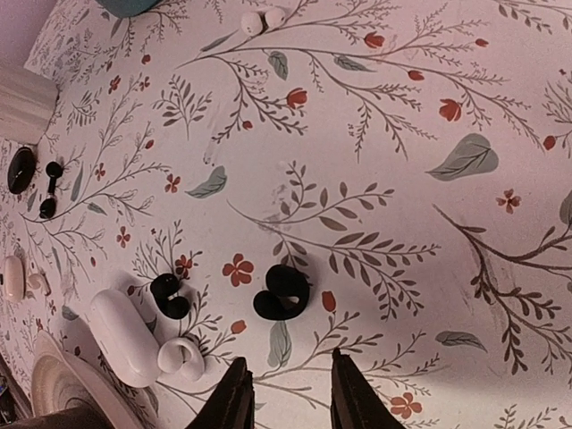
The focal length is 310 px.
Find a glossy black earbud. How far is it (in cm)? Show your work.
Location: (287, 283)
Endpoints: (267, 287), (305, 306)
Span in the image = √((305 − 267)² + (306 − 287)²) = 42 px
True span ≈ 1.9 cm
Distance from the camera = focal length × true span / span in the image = 310 × 1.9 / 42 = 14.0 cm
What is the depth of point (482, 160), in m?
0.12
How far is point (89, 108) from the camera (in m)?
0.23
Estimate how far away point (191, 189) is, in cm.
16.8
